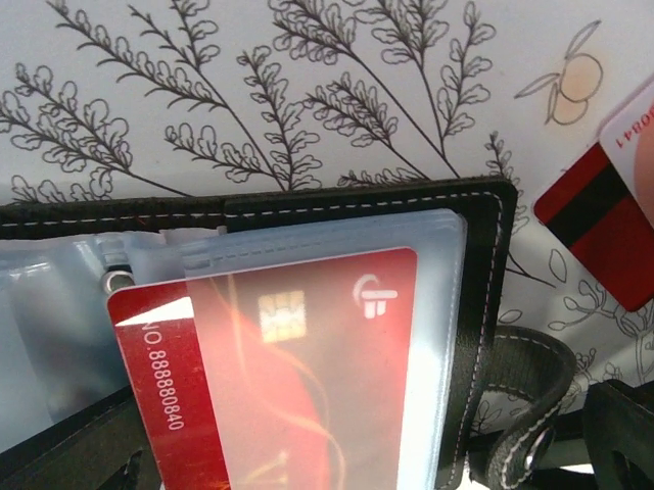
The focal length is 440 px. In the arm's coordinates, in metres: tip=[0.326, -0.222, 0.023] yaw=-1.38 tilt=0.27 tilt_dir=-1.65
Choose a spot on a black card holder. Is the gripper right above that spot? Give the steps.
Black card holder: at (479, 198)
Spot straight below the gripper: (378, 398)
Error right in the picture ≈ 0.025 m
Error up in the picture ≈ 0.040 m
Picture right, in the arm's axes = (cos(yaw), sin(yaw)) = (cos(-1.38), sin(-1.38)) = (0.190, -0.982)
Picture up, in the arm's axes = (-sin(yaw), cos(yaw)) = (0.982, 0.190)
Move = error right * picture right + error up * picture up = 0.025 * (0.190, -0.982) + 0.040 * (0.982, 0.190) = (0.044, -0.017) m
Goal = tip + move = (0.326, -0.222) + (0.044, -0.017) = (0.370, -0.239) m
Length of the move = sqrt(0.044^2 + (-0.017)^2) = 0.047 m
Lined up (within 0.02 m)? 0.047 >= 0.02, so no
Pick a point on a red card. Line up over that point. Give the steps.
Red card: at (278, 339)
Spot straight below the gripper: (378, 398)
Error right in the picture ≈ -0.018 m
Error up in the picture ≈ 0.022 m
Picture right, in the arm's axes = (cos(yaw), sin(yaw)) = (cos(-1.38), sin(-1.38)) = (0.190, -0.982)
Picture up, in the arm's axes = (-sin(yaw), cos(yaw)) = (0.982, 0.190)
Move = error right * picture right + error up * picture up = -0.018 * (0.190, -0.982) + 0.022 * (0.982, 0.190) = (0.018, 0.022) m
Goal = tip + move = (0.326, -0.222) + (0.018, 0.022) = (0.344, -0.200) m
Length of the move = sqrt(0.018^2 + 0.022^2) = 0.028 m
Lined up before the move (within 0.02 m)? 0.028 >= 0.02, so no
